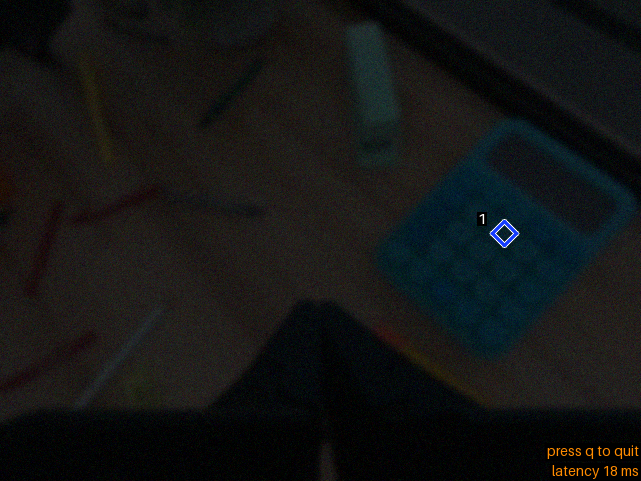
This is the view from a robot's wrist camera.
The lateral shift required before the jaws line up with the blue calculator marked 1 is 146 millimetres right.
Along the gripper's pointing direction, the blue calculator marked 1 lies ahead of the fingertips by 187 millimetres.
